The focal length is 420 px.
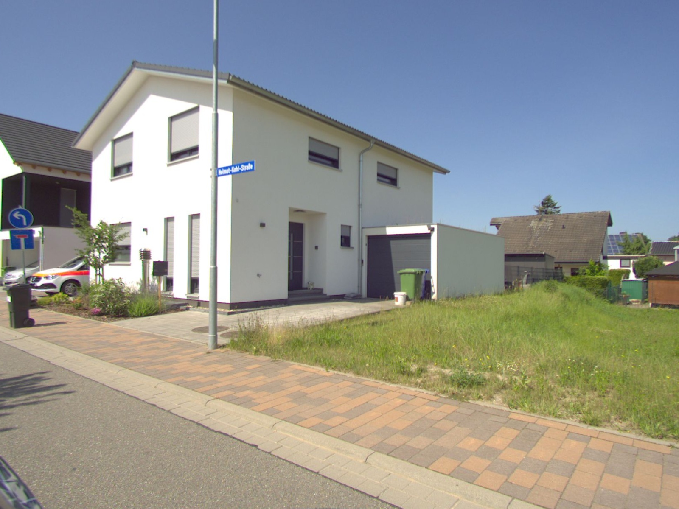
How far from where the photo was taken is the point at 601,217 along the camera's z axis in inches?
1962

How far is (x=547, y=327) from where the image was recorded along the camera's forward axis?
12.9 metres

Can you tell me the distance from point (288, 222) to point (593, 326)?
12.6m

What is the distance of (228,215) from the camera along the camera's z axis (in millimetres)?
10919

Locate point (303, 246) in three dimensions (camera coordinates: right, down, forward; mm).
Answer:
(-1232, -280, 14375)

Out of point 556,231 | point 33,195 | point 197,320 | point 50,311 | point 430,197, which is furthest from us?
point 556,231

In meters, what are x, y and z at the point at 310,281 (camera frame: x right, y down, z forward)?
(-0.97, 0.89, 14.31)

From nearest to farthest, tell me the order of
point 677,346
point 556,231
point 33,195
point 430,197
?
point 677,346, point 430,197, point 33,195, point 556,231

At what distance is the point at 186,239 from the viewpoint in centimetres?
1209

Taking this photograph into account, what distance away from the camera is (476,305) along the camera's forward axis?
12.8 m

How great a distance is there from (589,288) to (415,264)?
1996cm

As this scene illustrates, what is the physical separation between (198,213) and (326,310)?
14.5ft

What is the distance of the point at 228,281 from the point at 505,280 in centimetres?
1329

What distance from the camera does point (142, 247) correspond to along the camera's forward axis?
13640 mm

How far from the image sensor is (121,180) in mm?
14711

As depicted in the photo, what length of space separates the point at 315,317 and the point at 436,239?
540cm

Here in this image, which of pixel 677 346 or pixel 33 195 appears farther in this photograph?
pixel 33 195

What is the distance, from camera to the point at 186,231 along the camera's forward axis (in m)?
12.1

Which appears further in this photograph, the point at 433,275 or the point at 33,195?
the point at 33,195

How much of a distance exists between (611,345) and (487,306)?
169 inches

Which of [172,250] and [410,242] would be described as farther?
[410,242]

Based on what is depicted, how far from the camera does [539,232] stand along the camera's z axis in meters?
52.5

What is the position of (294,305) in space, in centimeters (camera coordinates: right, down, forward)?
(-134, 146, 1250)
